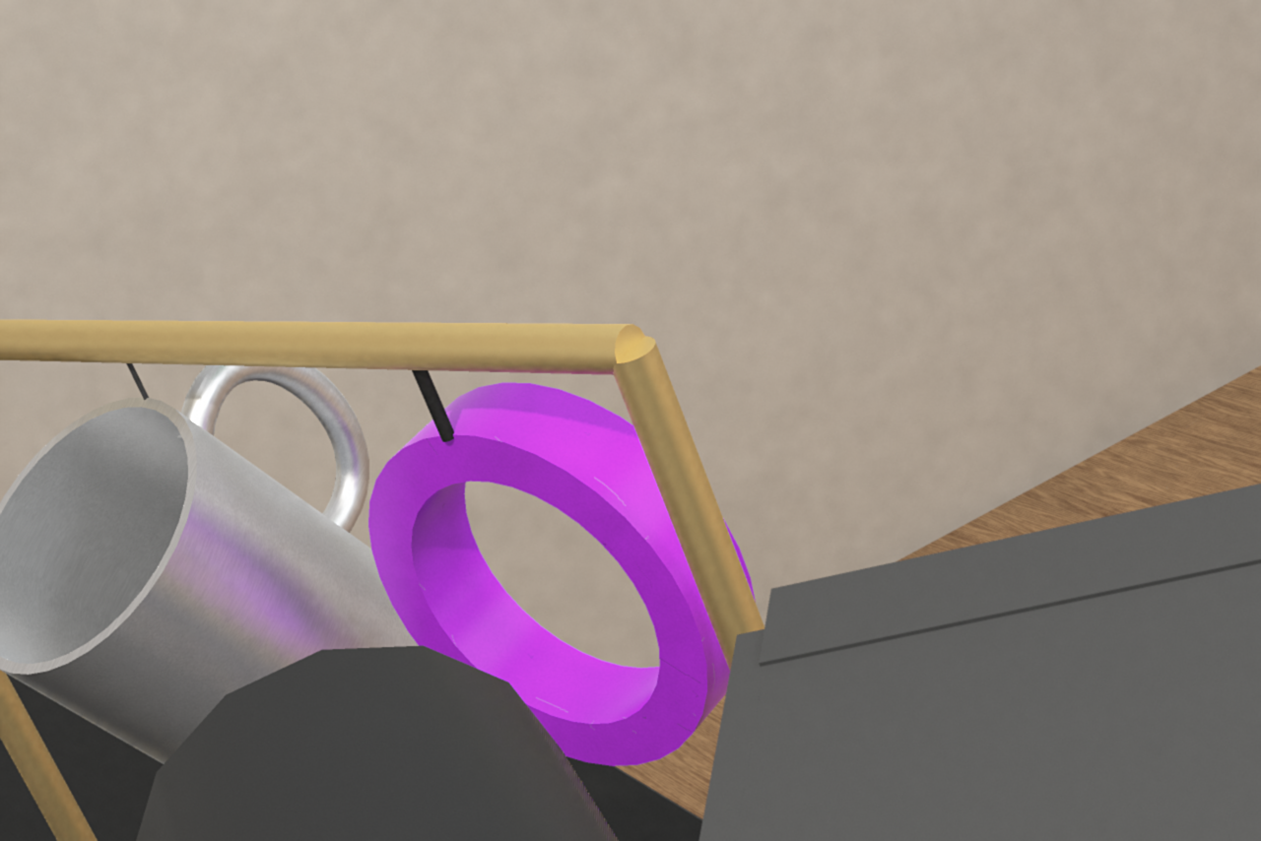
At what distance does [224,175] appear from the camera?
8.516 ft

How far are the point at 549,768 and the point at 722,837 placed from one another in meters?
0.157

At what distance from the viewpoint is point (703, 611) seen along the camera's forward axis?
2.054ft

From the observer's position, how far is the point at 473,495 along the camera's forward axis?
9.218 ft

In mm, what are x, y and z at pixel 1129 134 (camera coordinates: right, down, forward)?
(574, -329, 2971)

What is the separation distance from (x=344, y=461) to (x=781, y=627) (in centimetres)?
47.9

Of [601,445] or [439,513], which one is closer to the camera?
[601,445]

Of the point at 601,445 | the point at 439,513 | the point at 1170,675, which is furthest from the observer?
the point at 439,513

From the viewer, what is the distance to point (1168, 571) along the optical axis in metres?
0.271

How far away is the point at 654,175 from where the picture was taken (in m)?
2.769

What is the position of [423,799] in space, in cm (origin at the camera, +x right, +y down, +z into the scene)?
(-3.1, 5.7, 38.6)

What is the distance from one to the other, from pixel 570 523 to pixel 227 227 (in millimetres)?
524

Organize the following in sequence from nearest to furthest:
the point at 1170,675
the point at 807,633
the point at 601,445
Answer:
the point at 1170,675 → the point at 807,633 → the point at 601,445

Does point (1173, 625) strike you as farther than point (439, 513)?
No

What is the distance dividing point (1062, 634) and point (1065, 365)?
2.811 meters

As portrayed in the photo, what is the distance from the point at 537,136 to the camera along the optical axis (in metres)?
2.706

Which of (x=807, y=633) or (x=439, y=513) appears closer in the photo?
(x=807, y=633)

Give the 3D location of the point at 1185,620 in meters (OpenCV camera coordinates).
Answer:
(0.057, 0.020, 0.263)

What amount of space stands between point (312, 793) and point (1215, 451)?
271.5 cm

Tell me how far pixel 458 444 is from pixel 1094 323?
247.3 centimetres

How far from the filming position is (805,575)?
9.837 ft

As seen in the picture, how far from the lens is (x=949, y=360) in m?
2.978

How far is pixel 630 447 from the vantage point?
0.628 meters
